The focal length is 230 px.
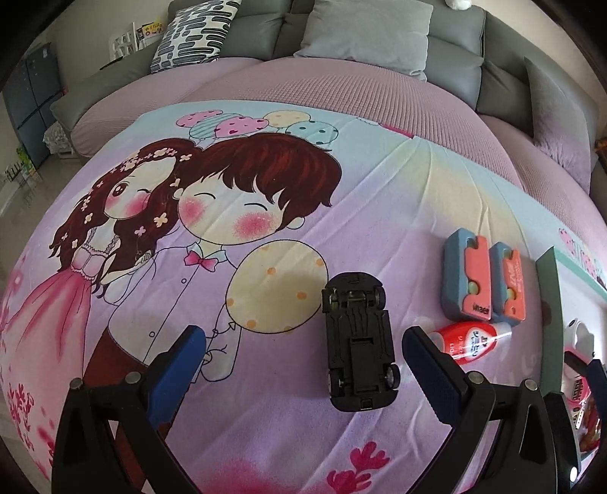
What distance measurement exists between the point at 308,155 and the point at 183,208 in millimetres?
123

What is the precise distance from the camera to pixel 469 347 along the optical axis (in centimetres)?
10.7

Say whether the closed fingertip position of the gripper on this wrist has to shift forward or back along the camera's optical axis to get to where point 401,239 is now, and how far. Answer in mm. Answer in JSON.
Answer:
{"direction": "forward", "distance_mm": 30}

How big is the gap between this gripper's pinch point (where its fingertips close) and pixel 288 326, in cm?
0.8

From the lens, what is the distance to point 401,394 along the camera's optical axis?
4.35 inches

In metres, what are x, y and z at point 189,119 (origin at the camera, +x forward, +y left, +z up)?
(0.252, 0.157, 0.199)

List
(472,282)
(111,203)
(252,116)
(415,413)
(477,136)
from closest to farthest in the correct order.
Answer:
(415,413), (472,282), (111,203), (252,116), (477,136)

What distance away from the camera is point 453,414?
56 mm

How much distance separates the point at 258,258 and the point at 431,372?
12.1 cm

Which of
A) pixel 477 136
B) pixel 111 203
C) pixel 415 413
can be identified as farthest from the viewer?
pixel 477 136

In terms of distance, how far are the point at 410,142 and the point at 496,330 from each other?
0.229m

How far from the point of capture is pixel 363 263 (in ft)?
0.495

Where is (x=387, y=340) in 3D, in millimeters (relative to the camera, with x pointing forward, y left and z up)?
(105, -42, -38)

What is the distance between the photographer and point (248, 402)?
0.108 metres

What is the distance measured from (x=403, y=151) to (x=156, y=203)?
0.842 feet

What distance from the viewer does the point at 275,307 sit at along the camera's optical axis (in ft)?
0.450

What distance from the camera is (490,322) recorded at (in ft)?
0.405

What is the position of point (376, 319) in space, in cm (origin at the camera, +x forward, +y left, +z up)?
(11.1, -3.7, -2.9)

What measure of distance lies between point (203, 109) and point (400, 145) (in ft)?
0.935

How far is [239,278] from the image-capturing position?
0.146 m

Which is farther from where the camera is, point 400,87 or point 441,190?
point 400,87

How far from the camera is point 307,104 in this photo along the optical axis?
0.306m

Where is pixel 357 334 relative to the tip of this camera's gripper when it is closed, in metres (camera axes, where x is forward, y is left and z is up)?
(-0.024, -0.027, 0.000)

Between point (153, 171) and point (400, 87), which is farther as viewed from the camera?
point (400, 87)

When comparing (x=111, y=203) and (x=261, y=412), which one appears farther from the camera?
(x=111, y=203)

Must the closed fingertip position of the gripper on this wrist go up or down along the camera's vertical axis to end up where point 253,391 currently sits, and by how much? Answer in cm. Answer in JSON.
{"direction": "down", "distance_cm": 3.5}

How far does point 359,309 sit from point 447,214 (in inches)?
5.30
